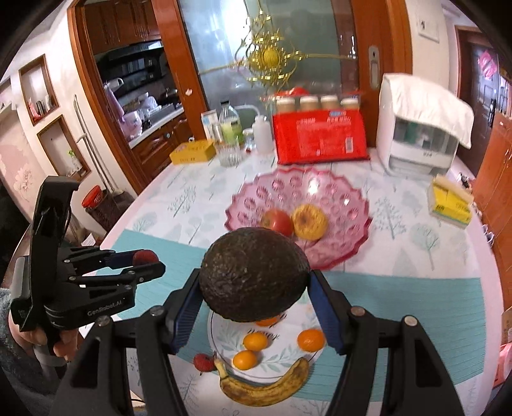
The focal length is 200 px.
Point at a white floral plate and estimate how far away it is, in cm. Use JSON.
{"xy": [226, 334], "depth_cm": 28.2}
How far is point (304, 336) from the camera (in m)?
0.233
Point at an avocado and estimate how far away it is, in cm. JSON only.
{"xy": [253, 275], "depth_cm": 9.1}
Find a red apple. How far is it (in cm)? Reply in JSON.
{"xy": [276, 220], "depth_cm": 34.6}
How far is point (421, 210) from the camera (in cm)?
36.6
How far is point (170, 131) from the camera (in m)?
1.535
